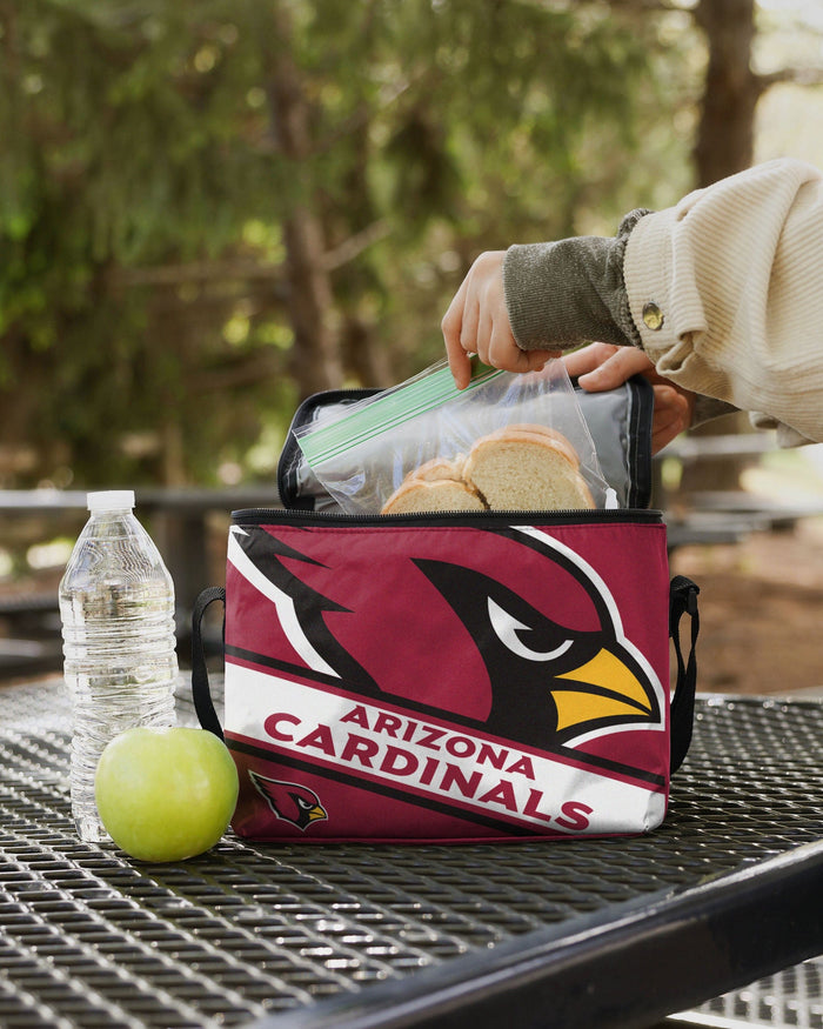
> Exceeds 3.4 cm in width: the green zip seal? Answer yes or no.
no
> what length is the plastic water bottle
22.1 cm
> Please work out how wide the plastic water bottle is.
7.0 cm
